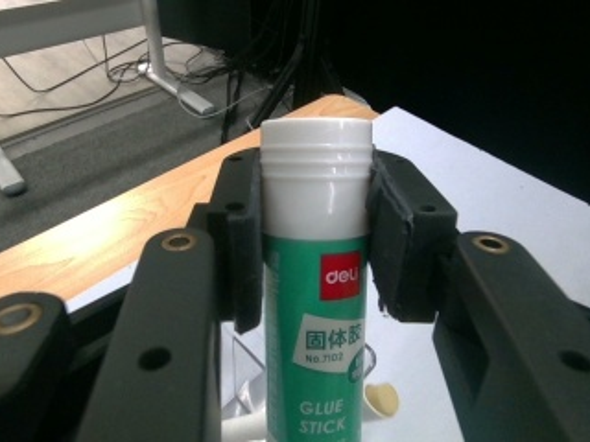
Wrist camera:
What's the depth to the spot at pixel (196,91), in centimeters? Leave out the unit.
174.7
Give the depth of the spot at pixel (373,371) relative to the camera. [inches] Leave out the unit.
11.0
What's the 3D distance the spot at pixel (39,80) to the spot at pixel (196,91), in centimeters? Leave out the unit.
66.2
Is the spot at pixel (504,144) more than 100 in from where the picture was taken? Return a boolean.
False
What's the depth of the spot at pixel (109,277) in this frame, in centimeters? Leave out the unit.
31.0
